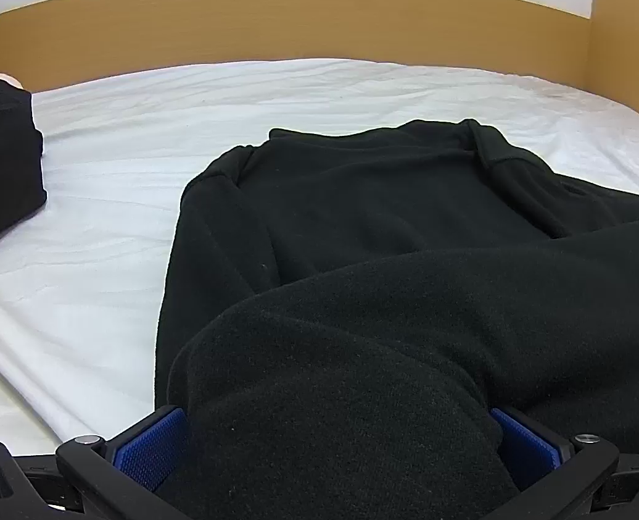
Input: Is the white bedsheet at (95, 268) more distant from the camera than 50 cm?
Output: No.
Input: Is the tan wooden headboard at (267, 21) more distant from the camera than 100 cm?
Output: No.
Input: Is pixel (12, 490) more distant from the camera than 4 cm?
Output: Yes.
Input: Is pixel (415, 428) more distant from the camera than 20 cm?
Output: No.
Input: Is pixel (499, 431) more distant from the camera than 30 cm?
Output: No.
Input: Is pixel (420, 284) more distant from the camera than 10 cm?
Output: Yes.
